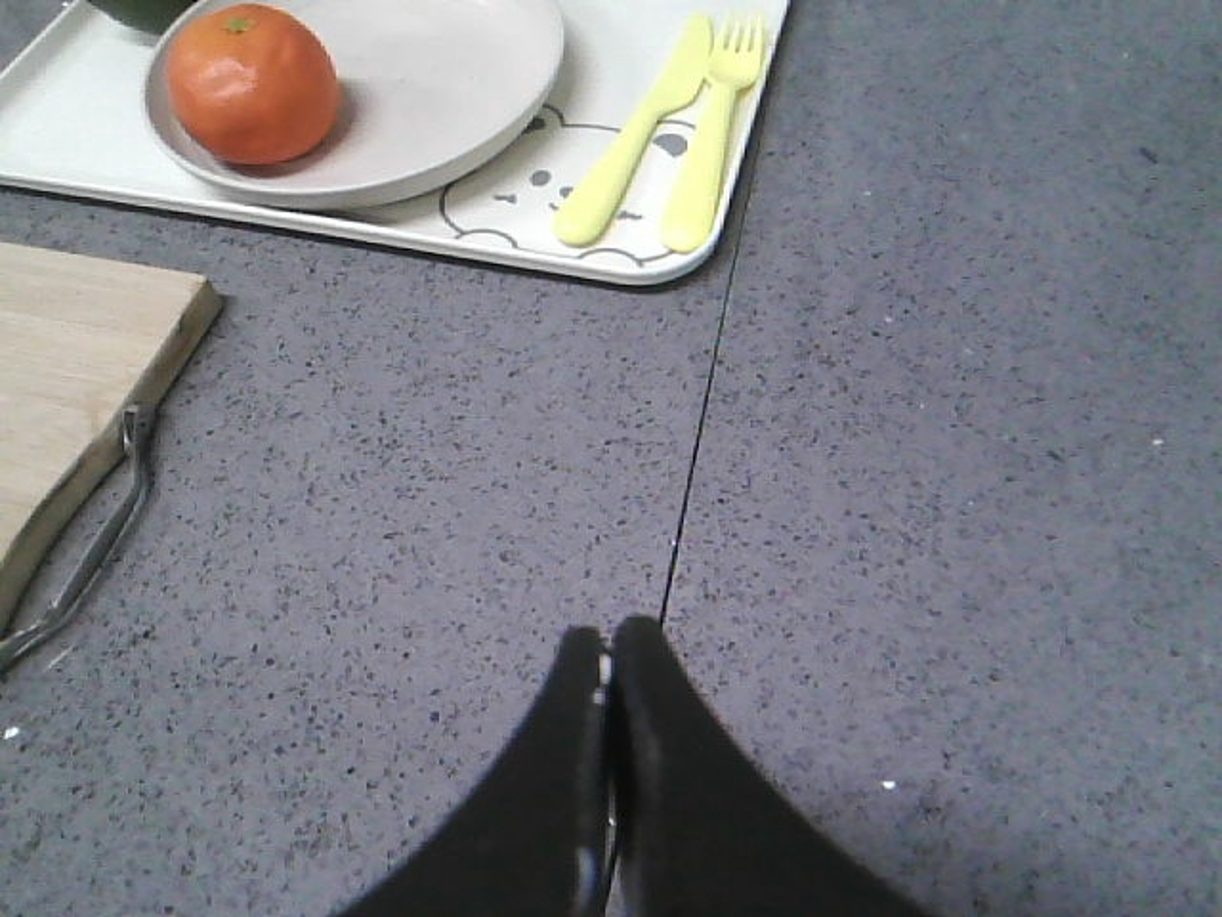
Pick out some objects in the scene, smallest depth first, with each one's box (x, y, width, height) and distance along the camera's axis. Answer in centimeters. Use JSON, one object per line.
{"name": "wooden cutting board", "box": [0, 243, 221, 391], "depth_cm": 36.8}
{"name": "yellow plastic knife", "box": [554, 13, 158, 233], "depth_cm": 40.2}
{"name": "yellow plastic fork", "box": [661, 15, 105, 237], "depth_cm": 45.6}
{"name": "white tray", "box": [0, 0, 789, 285], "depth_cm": 47.1}

